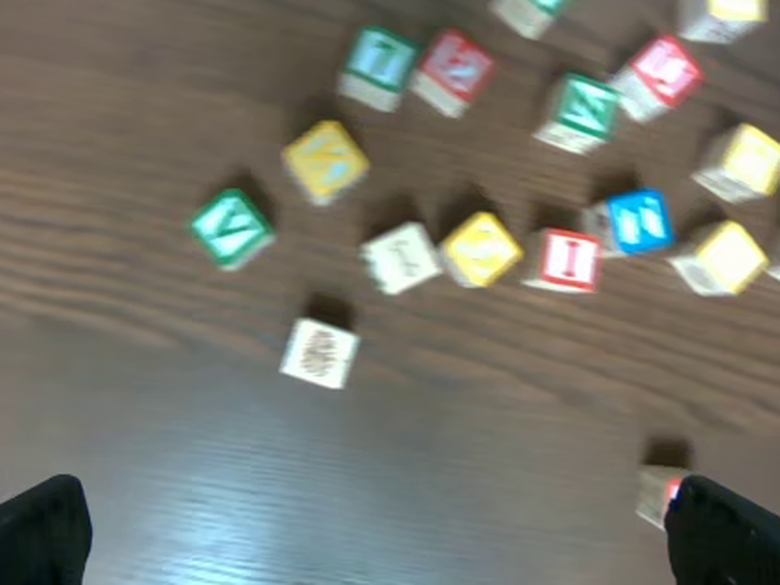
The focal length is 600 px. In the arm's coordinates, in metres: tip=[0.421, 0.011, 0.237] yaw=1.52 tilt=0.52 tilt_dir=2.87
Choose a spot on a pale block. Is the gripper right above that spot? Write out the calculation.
Pale block: at (321, 346)
Spot straight below the gripper: (318, 385)
Offset right in the picture ≈ 0.001 m
Offset up in the picture ≈ 0.020 m
Picture right, in the arm's axes = (cos(yaw), sin(yaw)) = (cos(1.52), sin(1.52)) = (0.051, 0.999)
Picture up, in the arm's axes = (-sin(yaw), cos(yaw)) = (-0.999, 0.051)
Move = offset right * picture right + offset up * picture up = 0.001 * (0.051, 0.999) + 0.020 * (-0.999, 0.051) = (-0.020, 0.002) m
Target = tip + move = (0.421, 0.011) + (-0.020, 0.002) = (0.401, 0.013) m
Length of the move = sqrt((-0.020)^2 + 0.002^2) = 0.02010 m
Lined up (within 0.02 m)? 0.02010 >= 0.02, so no
